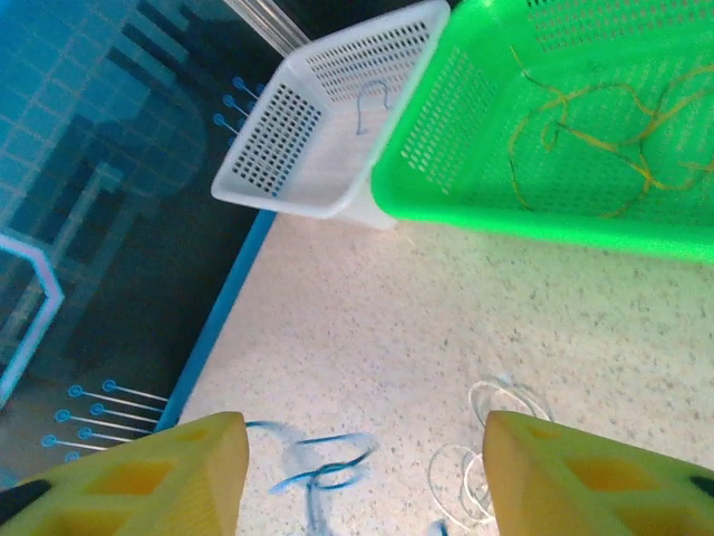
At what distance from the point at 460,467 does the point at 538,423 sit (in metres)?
0.285

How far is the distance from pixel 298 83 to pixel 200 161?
201 mm

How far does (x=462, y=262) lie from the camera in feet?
1.374

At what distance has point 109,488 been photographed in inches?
2.74

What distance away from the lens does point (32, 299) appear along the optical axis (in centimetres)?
57.5

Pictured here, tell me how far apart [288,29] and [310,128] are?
0.620 ft

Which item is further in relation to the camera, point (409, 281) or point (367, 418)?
point (409, 281)

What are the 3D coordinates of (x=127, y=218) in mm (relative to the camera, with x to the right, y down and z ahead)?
(-340, -80, 639)

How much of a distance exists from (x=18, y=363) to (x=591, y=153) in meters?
0.716

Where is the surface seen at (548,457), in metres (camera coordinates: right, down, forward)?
(0.030, 0.030, 0.069)

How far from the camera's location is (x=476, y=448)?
1.096 feet

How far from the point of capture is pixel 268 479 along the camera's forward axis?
46.7cm

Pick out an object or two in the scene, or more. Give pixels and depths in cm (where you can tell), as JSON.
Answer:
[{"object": "whitish cable", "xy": [463, 481]}, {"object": "blue cable", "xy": [324, 478]}, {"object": "white basket", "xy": [279, 145], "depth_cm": 69.5}]

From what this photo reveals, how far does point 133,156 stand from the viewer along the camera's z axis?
0.634 m

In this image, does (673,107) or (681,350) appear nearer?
(681,350)

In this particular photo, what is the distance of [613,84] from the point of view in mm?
384

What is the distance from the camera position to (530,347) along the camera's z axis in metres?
0.339

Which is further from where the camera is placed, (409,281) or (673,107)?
(409,281)
